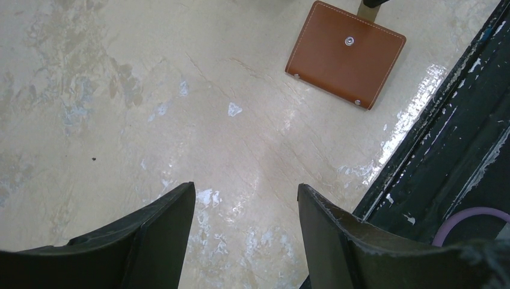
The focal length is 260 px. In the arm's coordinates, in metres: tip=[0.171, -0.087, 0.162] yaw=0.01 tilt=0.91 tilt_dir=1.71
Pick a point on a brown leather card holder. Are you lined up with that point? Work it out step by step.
Brown leather card holder: pixel (347, 49)
Going straight down, the gripper lands at: (273, 175)
Offset right in the picture ~ 0.082 m
Offset up in the picture ~ 0.135 m
Picture right, in the arm's axes = (cos(yaw), sin(yaw)) = (cos(0.01), sin(0.01)) = (1.000, 0.010)
Picture up, in the arm's axes = (-sin(yaw), cos(yaw)) = (-0.010, 1.000)
Move = offset right * picture right + offset up * picture up = 0.082 * (1.000, 0.010) + 0.135 * (-0.010, 1.000) = (0.081, 0.136) m
Target = tip + move = (0.171, -0.087) + (0.081, 0.136) = (0.252, 0.049) m
Distance to move = sqrt(0.081**2 + 0.136**2) = 0.158 m
Lined up (within 0.02 m)? 0.158 >= 0.02, so no
